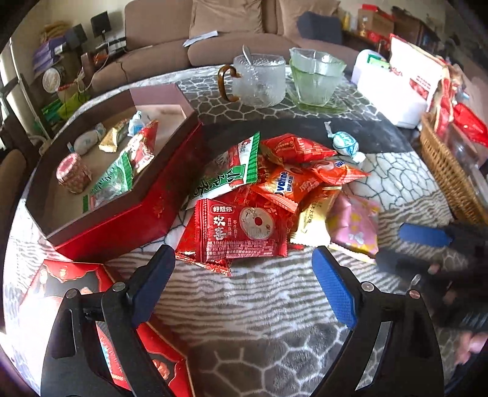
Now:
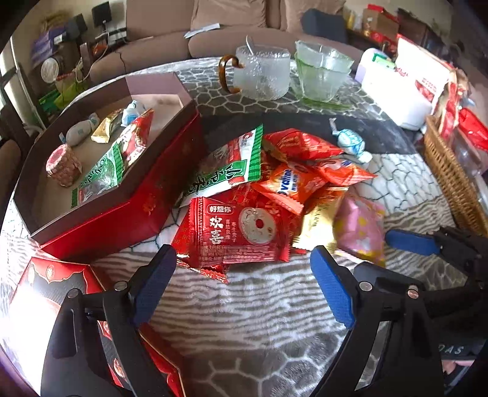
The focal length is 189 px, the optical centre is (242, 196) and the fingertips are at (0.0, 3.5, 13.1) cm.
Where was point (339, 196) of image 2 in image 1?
[332, 194]
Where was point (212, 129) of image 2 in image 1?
[214, 137]
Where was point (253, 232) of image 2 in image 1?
[252, 229]
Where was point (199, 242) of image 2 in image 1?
[204, 239]
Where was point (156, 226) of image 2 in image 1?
[165, 227]
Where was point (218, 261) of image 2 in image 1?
[221, 256]
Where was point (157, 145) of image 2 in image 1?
[163, 154]
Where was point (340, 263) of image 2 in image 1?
[337, 258]
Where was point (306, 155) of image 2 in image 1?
[301, 158]
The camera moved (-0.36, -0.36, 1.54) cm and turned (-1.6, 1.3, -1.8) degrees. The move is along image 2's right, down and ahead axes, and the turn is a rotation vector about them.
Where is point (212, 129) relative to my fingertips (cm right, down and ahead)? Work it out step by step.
In image 1: (214, 137)
Lens distortion: small
Without the rotation = (214, 137) rotated by (1.6, -1.3, 1.8) degrees = (211, 130)
Parallax in x = 211 - 212 = -1 px, too small to triangulate
Depth by eye ≈ 23.4 cm
Right of the camera ≈ -3.9 cm
Down from the camera ≈ -8.7 cm
From the fingertips = (right, down, depth) - fingertips = (-3.9, -8.7, 23.4) - (0.0, 3.5, 13.1) = (-3.9, -12.2, 10.3) cm
Between the fingers? no
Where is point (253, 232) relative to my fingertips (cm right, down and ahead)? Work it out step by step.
In image 1: (252, 229)
Lens distortion: small
Without the rotation = (252, 229) rotated by (1.6, -1.3, 1.8) degrees = (247, 224)
Parallax in y = 224 - 232 = -8 px, too small to triangulate
Depth by eye ≈ 12.8 cm
Right of the camera = (x - centre x) · depth / focal length = (253 - 242) · 12.8 / 189 = 0.7 cm
Down from the camera = (y - centre y) · depth / focal length = (232 - 196) · 12.8 / 189 = 2.4 cm
From the fingertips = (right, down, depth) - fingertips = (0.7, 2.4, 12.8) - (0.0, 3.5, 13.1) = (0.7, -1.1, -0.3) cm
Between the fingers? maybe
